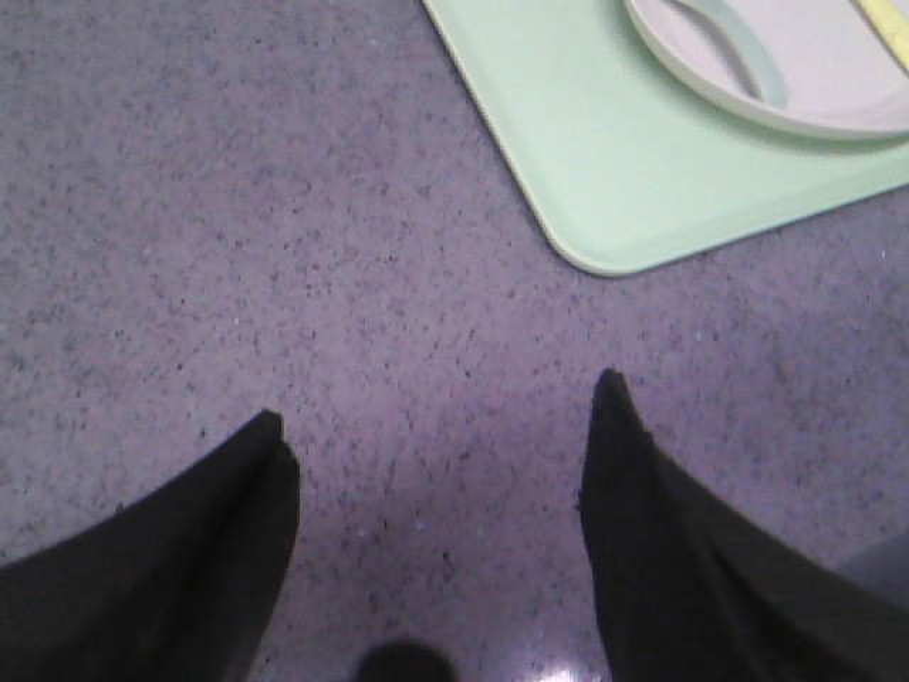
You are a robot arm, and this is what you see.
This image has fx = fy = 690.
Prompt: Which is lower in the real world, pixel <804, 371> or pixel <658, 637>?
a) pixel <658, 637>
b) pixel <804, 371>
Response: b) pixel <804, 371>

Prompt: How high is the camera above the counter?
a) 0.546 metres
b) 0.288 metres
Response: b) 0.288 metres

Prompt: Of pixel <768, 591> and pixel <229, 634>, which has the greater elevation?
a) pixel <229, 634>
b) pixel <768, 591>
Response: b) pixel <768, 591>

